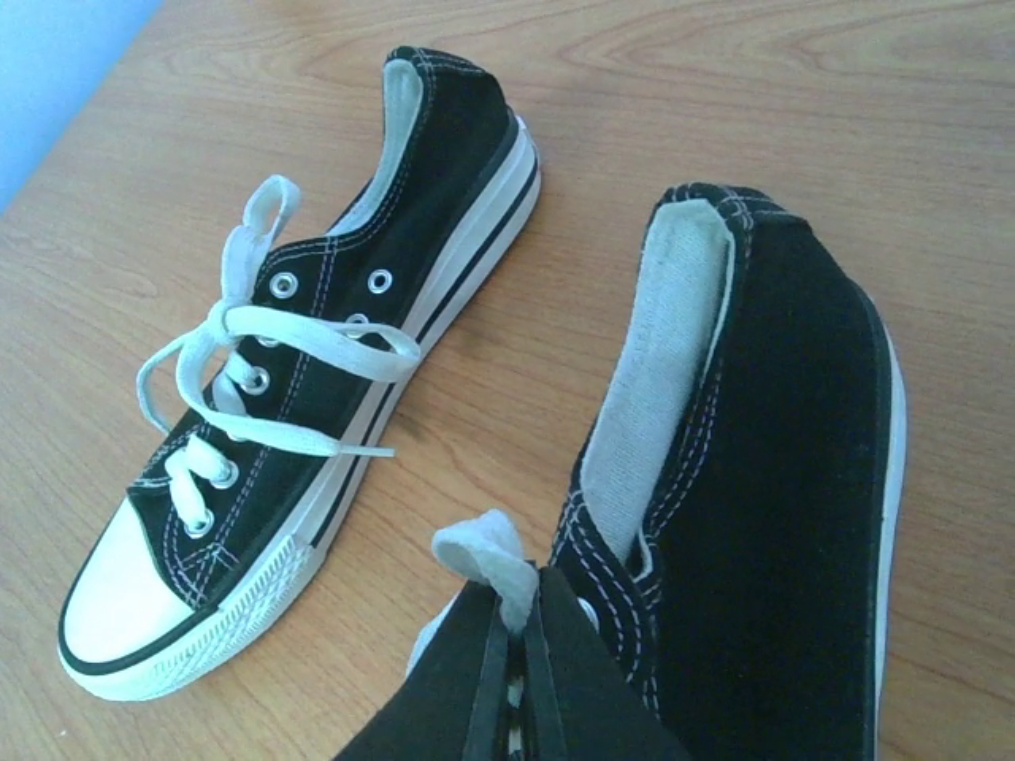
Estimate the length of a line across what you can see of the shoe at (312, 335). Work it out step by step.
Physical span ≈ 24.4 cm
Opposite edges: (91, 690), (480, 69)
Span in pixels = √((480 - 91)² + (690 - 69)²) = 733 px
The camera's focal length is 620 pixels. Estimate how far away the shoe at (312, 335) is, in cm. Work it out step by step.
Distance from the camera = focal length · physical span / span in pixels = 620 · 24.4 / 733 = 20.6 cm
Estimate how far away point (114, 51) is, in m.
0.608
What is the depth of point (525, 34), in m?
0.293
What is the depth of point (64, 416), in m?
0.346
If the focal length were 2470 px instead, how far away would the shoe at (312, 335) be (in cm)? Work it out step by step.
Distance from the camera = focal length · physical span / span in pixels = 2470 · 24.4 / 733 = 82.2 cm
